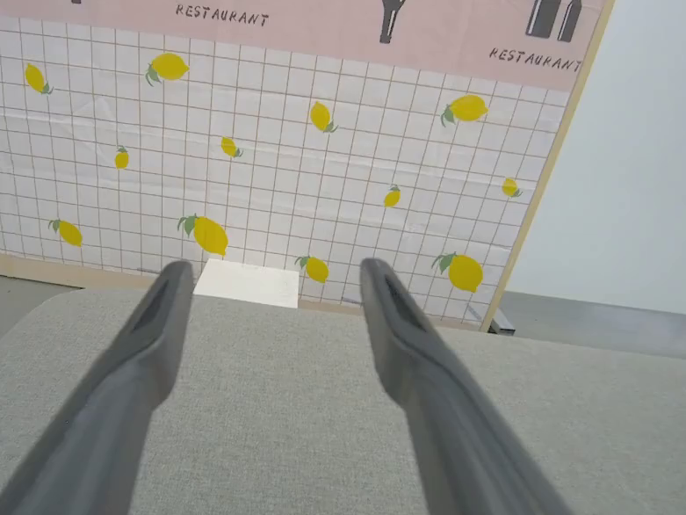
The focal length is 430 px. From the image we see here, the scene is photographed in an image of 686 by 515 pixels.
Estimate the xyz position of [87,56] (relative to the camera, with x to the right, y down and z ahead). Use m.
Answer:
(-0.504, -0.404, 0.757)

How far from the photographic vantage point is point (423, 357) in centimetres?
8.1

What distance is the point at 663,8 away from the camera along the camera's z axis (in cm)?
101.3

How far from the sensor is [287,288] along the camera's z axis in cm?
94.9

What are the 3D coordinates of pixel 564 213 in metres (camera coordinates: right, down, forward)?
(0.563, -0.117, 1.218)

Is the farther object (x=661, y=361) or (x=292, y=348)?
(x=661, y=361)

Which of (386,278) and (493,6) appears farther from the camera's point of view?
(493,6)

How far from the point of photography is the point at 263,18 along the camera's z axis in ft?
2.521

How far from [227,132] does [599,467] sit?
78.0 cm

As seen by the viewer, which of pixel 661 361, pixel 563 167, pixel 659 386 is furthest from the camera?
pixel 563 167

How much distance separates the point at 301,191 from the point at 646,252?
97.4 cm

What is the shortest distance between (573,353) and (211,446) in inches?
16.76

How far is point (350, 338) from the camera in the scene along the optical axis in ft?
1.528

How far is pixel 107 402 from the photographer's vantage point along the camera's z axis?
2.55 inches

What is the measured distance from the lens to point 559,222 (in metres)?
1.229

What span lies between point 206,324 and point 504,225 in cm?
77.2

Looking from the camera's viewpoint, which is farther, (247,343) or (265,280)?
(265,280)

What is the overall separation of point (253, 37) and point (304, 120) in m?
0.186

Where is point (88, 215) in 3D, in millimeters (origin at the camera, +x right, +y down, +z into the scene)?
(-596, -99, 914)

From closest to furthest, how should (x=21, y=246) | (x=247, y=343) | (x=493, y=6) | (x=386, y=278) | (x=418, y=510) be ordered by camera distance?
(x=386, y=278), (x=418, y=510), (x=247, y=343), (x=493, y=6), (x=21, y=246)

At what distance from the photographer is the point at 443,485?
0.220 feet

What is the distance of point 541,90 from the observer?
89.3cm

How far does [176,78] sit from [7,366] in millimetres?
652
